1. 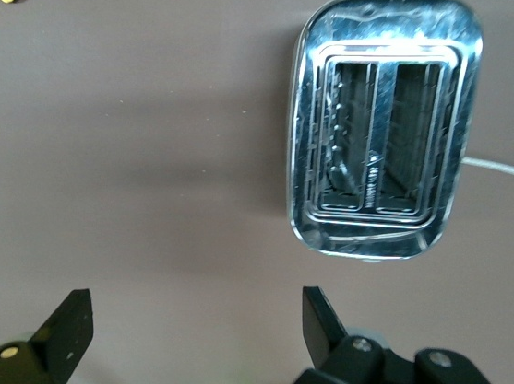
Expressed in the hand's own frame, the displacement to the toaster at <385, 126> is 16 cm right, 8 cm up and 16 cm forward.
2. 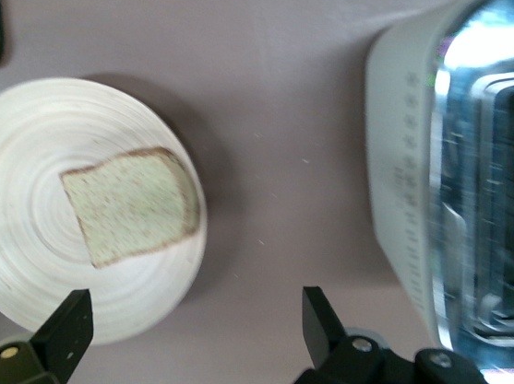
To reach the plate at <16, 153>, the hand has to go left.
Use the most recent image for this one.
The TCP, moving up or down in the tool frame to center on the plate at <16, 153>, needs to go 4 cm up.
